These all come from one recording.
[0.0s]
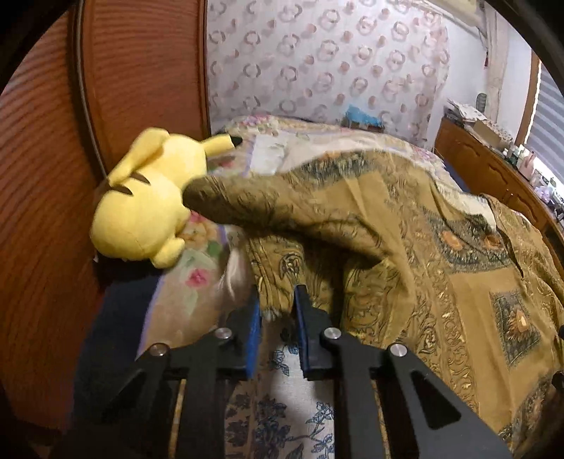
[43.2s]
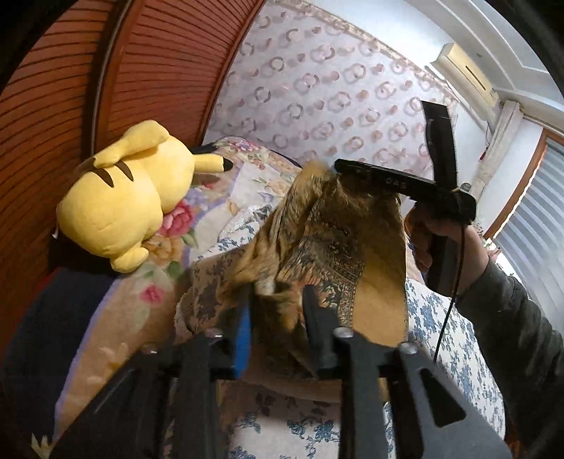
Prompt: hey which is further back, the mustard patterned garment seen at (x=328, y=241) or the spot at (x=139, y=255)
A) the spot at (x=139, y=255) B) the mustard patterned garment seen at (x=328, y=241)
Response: A

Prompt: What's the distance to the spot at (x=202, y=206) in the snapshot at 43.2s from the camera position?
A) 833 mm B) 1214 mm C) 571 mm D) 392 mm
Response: C

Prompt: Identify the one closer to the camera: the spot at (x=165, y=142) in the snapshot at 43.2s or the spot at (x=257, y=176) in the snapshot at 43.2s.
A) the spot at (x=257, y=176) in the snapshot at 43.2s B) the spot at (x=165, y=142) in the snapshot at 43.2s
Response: B

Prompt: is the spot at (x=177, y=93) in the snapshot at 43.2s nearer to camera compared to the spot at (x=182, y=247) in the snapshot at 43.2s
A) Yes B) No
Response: B

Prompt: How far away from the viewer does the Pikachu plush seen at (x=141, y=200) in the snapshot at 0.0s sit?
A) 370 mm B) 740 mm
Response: A

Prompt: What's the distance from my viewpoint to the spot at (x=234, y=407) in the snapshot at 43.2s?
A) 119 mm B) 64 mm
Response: A

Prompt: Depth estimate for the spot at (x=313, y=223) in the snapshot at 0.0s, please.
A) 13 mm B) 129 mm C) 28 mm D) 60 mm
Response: B

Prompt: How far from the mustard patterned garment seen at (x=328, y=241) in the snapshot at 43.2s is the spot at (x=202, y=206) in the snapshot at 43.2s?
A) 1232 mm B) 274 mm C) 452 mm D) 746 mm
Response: C

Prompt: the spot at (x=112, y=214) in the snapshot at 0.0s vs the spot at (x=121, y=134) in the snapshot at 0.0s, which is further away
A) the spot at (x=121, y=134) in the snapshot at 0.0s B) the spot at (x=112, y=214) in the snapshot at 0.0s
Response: A

